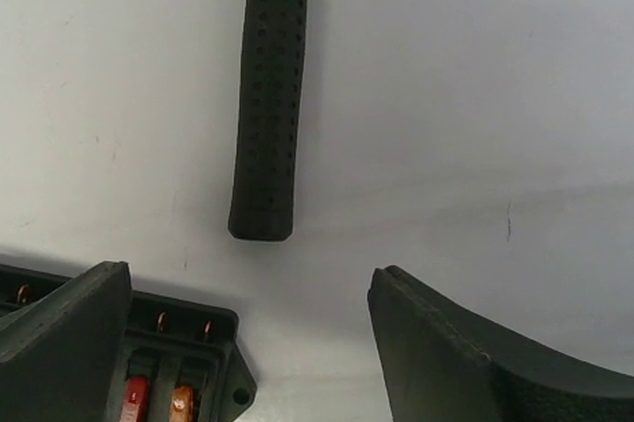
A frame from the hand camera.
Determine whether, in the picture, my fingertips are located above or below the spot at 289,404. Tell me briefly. The fingertips appear above the spot at 289,404 in the picture.
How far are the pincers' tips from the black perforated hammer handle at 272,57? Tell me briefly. Roughly 6.7 cm.
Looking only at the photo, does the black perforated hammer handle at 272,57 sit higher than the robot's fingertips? Yes.
